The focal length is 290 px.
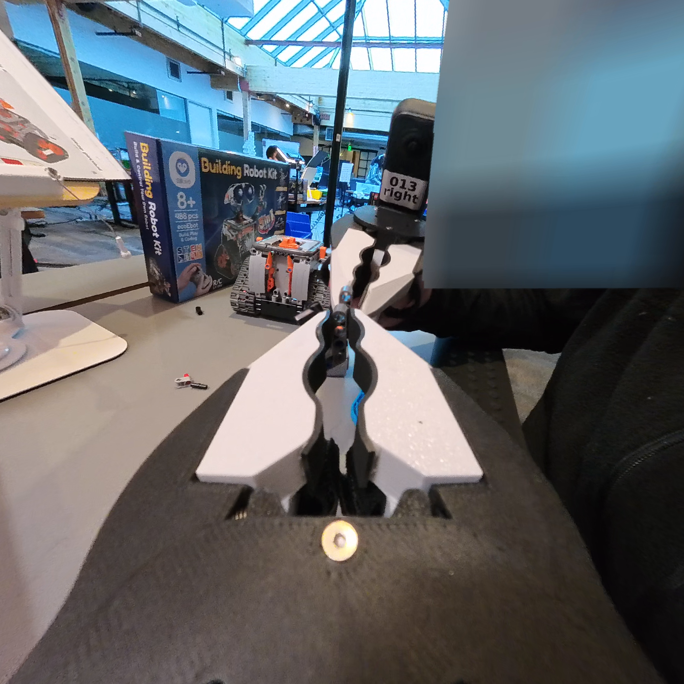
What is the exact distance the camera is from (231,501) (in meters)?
0.059

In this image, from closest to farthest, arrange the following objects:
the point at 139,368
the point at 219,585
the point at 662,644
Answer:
1. the point at 219,585
2. the point at 662,644
3. the point at 139,368

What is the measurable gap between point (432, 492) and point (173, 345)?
1.244 ft

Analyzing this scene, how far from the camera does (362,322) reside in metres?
0.119

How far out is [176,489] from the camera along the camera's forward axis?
0.061 m

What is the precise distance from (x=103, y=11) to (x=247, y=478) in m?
8.053

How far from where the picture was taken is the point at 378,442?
7.0 centimetres

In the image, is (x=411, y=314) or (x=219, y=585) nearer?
(x=219, y=585)

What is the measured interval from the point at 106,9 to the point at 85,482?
790.7 centimetres

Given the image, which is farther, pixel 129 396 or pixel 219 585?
pixel 129 396

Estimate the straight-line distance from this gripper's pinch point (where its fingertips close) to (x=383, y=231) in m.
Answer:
0.125

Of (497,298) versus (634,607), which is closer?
(634,607)

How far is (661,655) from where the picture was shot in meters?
0.137

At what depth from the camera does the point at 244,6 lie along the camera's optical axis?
11.319 feet

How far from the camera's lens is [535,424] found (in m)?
0.289

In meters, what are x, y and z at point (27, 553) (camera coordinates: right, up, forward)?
(-0.180, -0.121, 0.164)

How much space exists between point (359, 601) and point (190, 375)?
0.322 metres

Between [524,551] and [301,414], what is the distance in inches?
2.13

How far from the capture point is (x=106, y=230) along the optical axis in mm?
3746

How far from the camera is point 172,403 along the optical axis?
0.277 m

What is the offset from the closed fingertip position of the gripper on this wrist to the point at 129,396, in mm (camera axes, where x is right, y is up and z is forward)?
(-206, -69, 127)

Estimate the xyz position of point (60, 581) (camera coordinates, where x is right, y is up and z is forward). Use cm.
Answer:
(-15.2, -13.0, 15.5)

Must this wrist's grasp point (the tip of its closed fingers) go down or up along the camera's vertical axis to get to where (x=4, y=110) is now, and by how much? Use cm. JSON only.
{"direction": "up", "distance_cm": 21.5}

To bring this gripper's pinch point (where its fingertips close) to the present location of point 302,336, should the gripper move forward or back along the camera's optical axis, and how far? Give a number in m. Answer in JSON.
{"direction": "back", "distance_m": 0.041}

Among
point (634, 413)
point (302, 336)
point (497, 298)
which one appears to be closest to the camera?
point (302, 336)

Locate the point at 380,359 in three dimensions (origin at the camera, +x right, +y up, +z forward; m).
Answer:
(0.013, -0.006, 0.098)

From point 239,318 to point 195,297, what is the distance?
10.9 centimetres
